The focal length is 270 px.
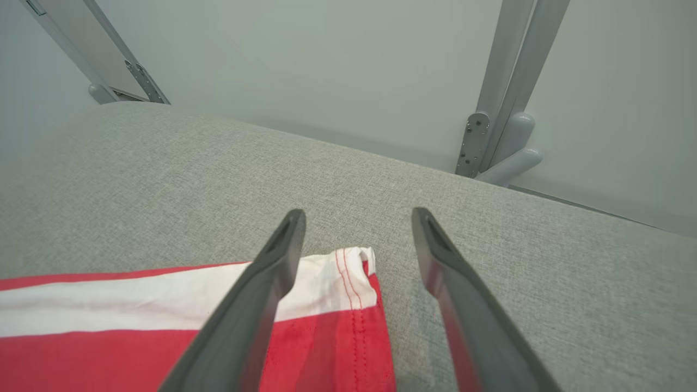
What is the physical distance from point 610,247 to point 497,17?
278 millimetres

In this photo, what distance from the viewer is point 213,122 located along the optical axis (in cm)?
29.0

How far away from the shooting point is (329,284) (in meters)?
0.147

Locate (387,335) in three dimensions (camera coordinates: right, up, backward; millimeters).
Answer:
(21, -71, -135)

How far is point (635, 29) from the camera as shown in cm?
25.2

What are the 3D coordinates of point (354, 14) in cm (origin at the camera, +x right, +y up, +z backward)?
(1.1, 25.6, -37.6)

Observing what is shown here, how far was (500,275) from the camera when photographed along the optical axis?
151mm

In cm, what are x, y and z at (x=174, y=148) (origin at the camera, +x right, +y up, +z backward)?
(-17.1, 4.6, -26.4)

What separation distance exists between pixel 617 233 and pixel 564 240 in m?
0.036

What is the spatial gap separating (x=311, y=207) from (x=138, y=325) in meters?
0.118

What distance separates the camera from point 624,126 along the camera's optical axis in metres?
0.319

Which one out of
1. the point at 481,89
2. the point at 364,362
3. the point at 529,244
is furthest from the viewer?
the point at 481,89

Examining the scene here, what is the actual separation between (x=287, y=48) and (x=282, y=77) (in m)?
0.063

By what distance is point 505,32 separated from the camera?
0.310m

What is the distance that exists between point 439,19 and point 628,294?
33.9 cm

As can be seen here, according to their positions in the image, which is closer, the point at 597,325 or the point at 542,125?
the point at 597,325

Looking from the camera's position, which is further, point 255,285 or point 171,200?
point 171,200

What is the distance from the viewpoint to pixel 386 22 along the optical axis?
0.363 metres

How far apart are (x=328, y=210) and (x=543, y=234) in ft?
0.462

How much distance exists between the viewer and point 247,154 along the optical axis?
0.243m

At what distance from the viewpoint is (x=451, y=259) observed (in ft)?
0.273

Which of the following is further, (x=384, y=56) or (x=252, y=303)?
(x=384, y=56)

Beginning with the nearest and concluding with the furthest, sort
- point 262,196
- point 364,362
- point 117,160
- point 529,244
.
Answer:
point 364,362 < point 529,244 < point 262,196 < point 117,160
